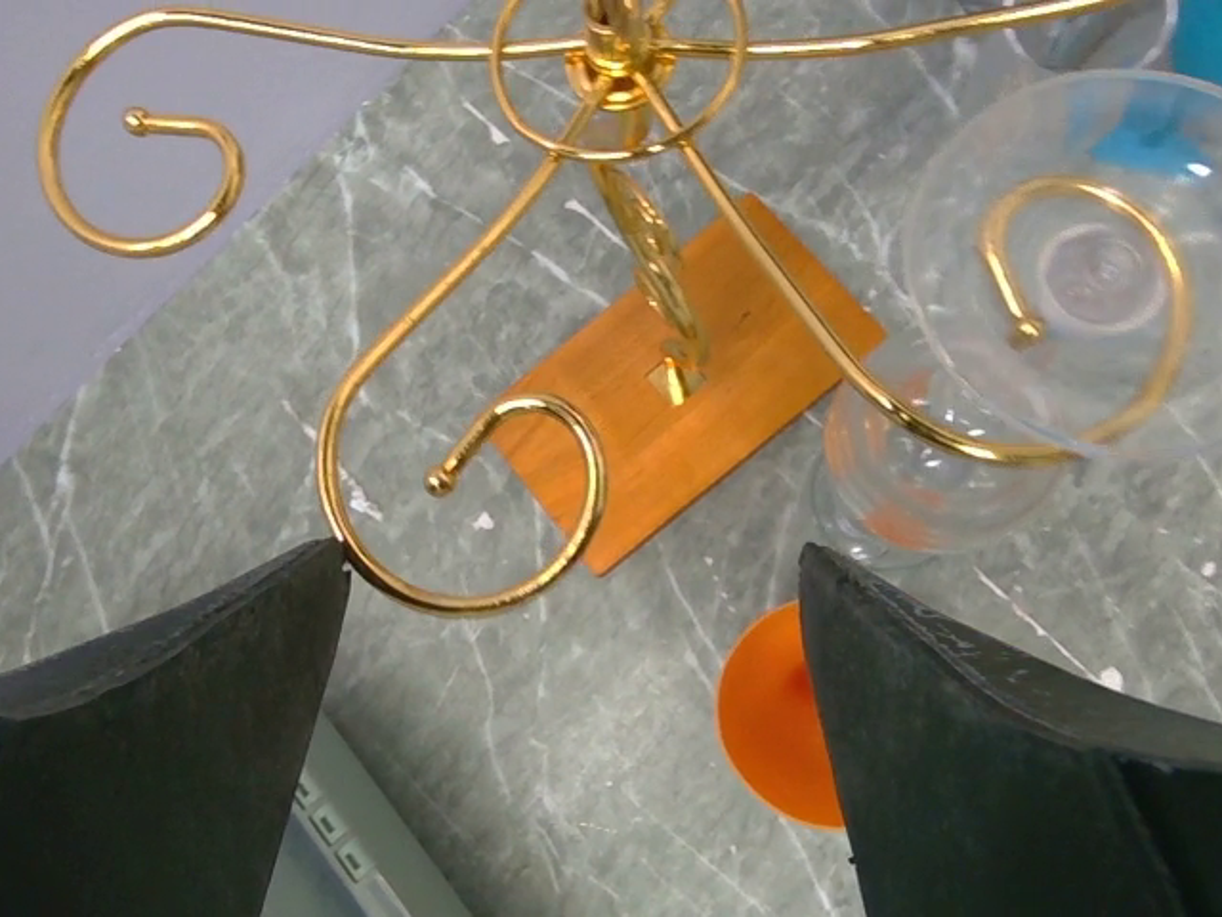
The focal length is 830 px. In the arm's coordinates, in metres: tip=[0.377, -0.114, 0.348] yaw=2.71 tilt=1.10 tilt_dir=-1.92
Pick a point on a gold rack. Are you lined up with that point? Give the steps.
Gold rack: pixel (623, 56)
Where the gripper would land if lowered vertically: (687, 613)
Gap right in the image ≈ 0.008 m, after correcting for the viewing angle (in raw pixels, the point is left of the landing spot)
Gap up in the image ≈ 0.109 m
Image right, in the arm's axes = (cos(yaw), sin(yaw)) = (cos(2.71), sin(2.71)) = (-0.908, 0.418)
Image up, in the arm's axes = (-sin(yaw), cos(yaw)) = (-0.418, -0.908)
Move = gap right · image right + gap up · image up = 0.008 · (-0.908, 0.418) + 0.109 · (-0.418, -0.908) = (-0.053, -0.096) m
Target = tip + move = (0.377, -0.114) + (-0.053, -0.096) = (0.324, -0.210) m
Distance to move = √((-0.053)² + (-0.096)²) = 0.110 m
Lined up (within 0.02 m)? 0.110 ≥ 0.02, so no
